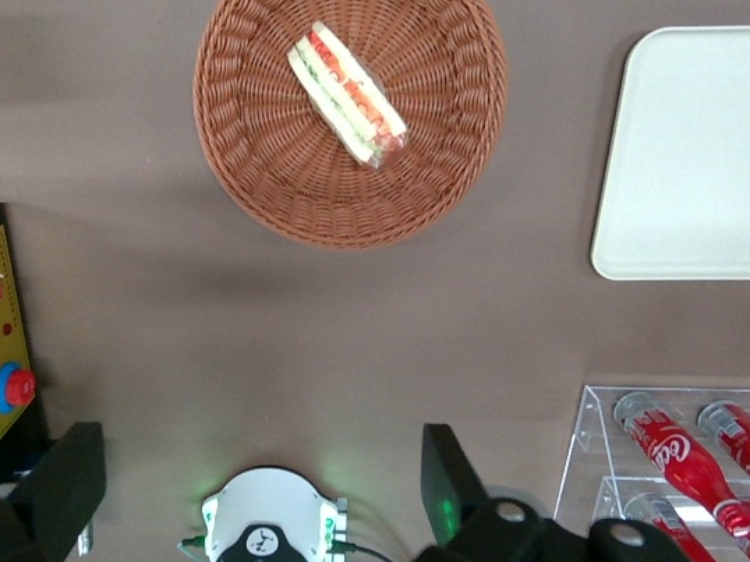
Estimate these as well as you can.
State the lateral offset of the round reddish-brown basket at x=264, y=183 with respect to the gripper tips. A rough figure will do.
Answer: left: 3 centimetres
What up/down adjustment of the end effector, in its own frame, centers it on the sandwich at x=346, y=96? A rough figure will do.
Answer: up: 14 centimetres
How far should you strafe to line up with the sandwich at x=346, y=96? A rough figure will do.
Answer: right: 5 centimetres
Approach-axis distance from fingertips to the sandwich at x=346, y=96, please. A rough figure will do.
Answer: about 33 centimetres
How much does the wrist need to advance for the fingertips to be even with the round reddish-brown basket at x=264, y=183? A rough figure will do.
Answer: about 42 centimetres
